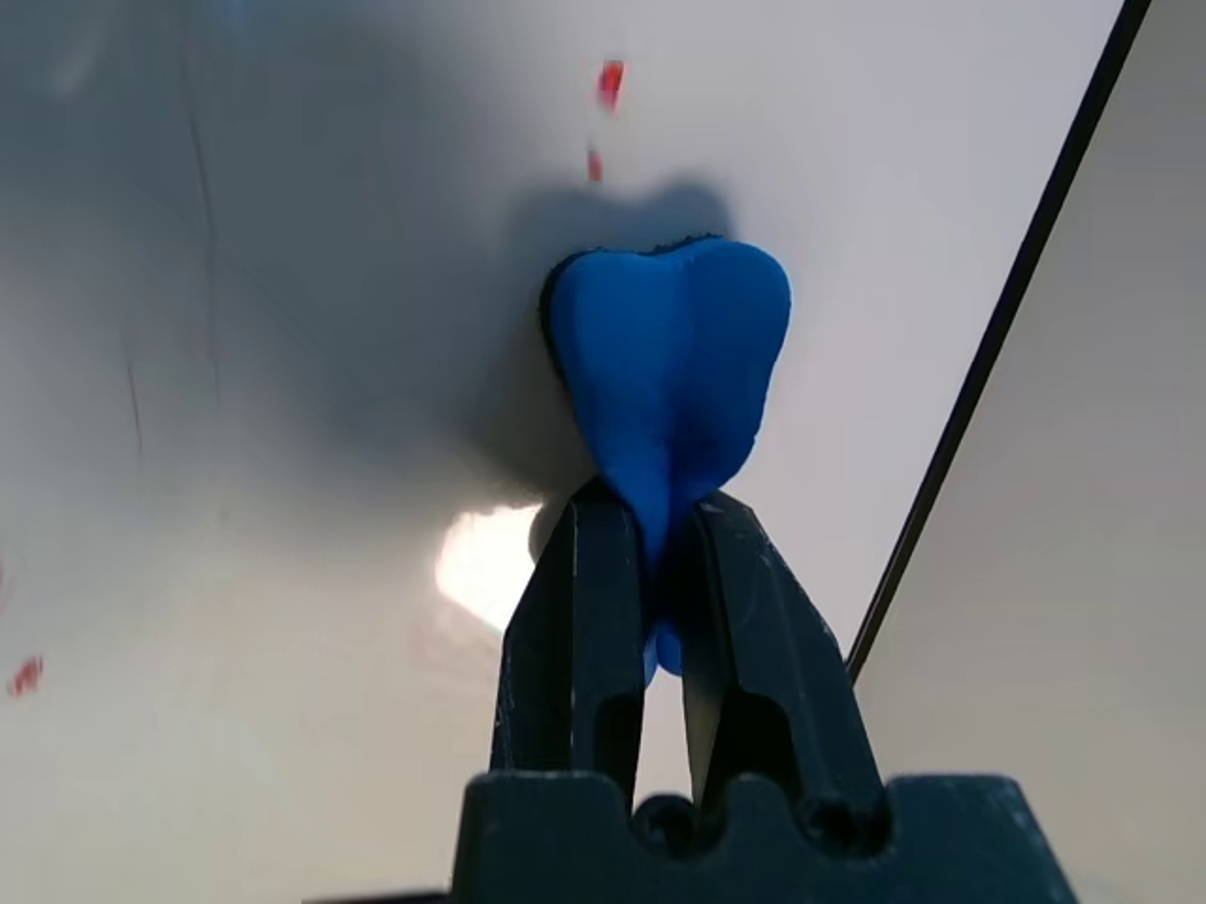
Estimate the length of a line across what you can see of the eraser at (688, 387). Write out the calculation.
True span: about 3.2 cm
Endpoints: (580, 429), (778, 353)
Span in the image = sqrt((778 - 580)^2 + (429 - 353)^2) = 212 px
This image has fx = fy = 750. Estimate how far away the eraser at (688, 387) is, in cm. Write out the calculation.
Distance = focal length * true span / span in the image = 750 * 3.2 / 212 = 11.3 cm
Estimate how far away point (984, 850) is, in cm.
6.1
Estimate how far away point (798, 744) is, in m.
0.076
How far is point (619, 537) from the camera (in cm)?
10.3
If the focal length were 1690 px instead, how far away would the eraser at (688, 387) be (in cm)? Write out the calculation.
Distance = focal length * true span / span in the image = 1690 * 3.2 / 212 = 25.5 cm
